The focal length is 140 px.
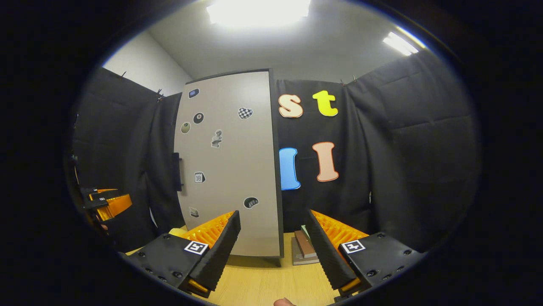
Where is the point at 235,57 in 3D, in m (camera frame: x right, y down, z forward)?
(-0.610, -1.868, 1.622)

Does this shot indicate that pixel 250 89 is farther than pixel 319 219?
Yes

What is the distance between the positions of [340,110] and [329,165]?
0.54 metres

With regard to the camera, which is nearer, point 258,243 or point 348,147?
point 258,243

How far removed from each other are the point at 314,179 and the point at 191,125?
0.89 m

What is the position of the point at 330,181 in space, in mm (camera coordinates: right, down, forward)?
(451, 219, 965)

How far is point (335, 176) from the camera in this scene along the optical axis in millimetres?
959

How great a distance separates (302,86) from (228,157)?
984mm

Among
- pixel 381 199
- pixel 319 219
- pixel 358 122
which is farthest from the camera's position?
pixel 358 122

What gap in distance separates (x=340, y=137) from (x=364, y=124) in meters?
0.24

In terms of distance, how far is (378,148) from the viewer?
0.70 metres

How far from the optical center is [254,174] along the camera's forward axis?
1.262ft

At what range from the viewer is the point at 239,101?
40.1 centimetres

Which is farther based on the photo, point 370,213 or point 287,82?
point 287,82

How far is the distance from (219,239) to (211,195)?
36.4cm

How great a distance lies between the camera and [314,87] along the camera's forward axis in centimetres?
100.4

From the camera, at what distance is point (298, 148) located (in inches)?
38.24

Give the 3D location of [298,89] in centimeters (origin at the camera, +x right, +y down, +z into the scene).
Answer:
(22.2, -63.6, 99.2)

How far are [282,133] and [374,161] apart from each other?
69.1cm

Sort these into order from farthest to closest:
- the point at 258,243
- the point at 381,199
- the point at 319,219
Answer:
the point at 381,199, the point at 258,243, the point at 319,219

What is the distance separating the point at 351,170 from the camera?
88.3cm

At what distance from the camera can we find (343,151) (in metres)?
0.95

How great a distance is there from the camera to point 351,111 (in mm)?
916
